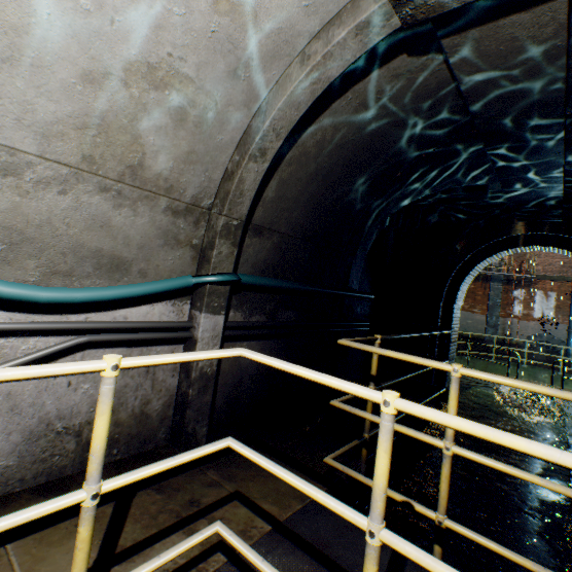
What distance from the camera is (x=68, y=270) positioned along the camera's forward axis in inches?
95.5

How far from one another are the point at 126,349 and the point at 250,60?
253 centimetres

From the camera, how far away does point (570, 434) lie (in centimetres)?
728

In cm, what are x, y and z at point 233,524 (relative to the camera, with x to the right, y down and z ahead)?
(-35, 159, 230)

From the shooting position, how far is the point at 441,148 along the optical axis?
427 centimetres

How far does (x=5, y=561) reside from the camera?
187cm

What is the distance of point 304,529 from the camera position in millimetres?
2339

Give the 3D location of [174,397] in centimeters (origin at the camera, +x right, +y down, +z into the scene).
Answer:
(-106, 105, 324)

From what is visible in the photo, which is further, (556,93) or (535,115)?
(535,115)

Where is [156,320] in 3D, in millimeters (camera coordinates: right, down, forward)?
(-1143, 298, 2997)

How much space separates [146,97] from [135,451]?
2889mm

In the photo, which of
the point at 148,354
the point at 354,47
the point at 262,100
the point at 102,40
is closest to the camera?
the point at 102,40

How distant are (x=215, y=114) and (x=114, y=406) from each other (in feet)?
8.38

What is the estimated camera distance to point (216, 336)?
324 cm

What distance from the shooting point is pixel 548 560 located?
3645 mm

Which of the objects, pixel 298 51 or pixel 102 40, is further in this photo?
pixel 298 51

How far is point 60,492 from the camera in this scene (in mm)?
2432

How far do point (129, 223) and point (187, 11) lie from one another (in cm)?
154

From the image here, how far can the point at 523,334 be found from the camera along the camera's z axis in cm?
1917

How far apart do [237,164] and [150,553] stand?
2830mm

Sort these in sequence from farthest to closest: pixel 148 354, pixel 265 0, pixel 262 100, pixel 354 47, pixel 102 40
pixel 148 354, pixel 262 100, pixel 354 47, pixel 265 0, pixel 102 40

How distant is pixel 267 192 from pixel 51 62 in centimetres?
200

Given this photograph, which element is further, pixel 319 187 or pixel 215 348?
pixel 319 187
